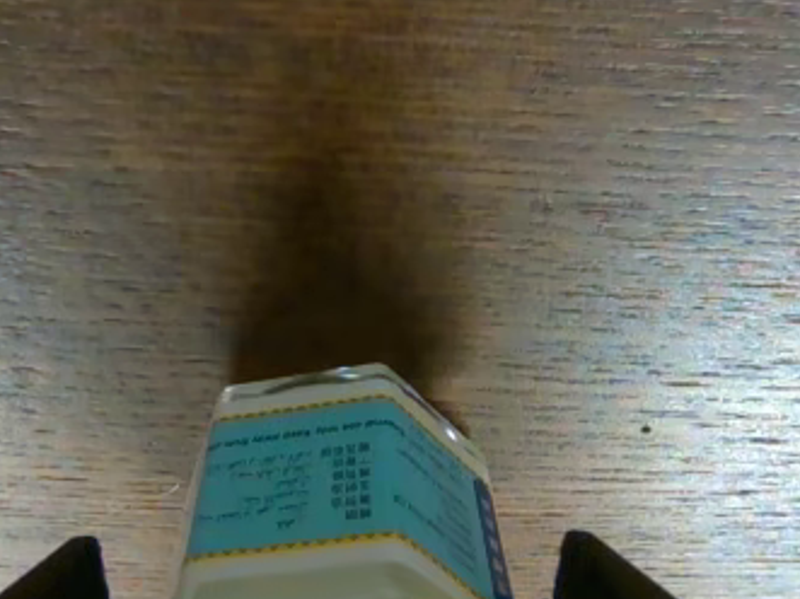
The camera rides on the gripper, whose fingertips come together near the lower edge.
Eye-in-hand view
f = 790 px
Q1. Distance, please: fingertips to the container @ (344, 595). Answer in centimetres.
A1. 2.1 centimetres

